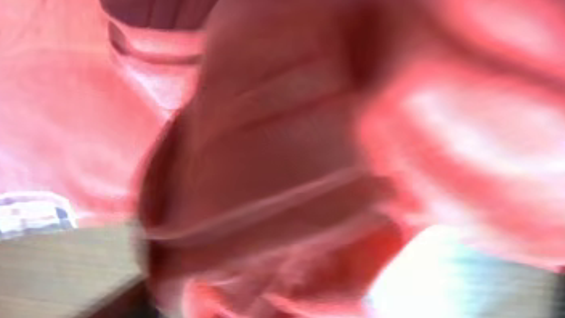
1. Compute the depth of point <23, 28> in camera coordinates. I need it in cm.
About 17.1 centimeters.
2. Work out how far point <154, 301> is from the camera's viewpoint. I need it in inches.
About 3.8 inches.
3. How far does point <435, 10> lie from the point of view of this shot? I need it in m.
About 0.107 meters.
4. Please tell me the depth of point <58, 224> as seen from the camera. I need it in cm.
About 23.6 centimeters.
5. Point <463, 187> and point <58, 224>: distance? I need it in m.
About 0.178 meters.
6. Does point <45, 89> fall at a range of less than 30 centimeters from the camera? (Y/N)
Y.
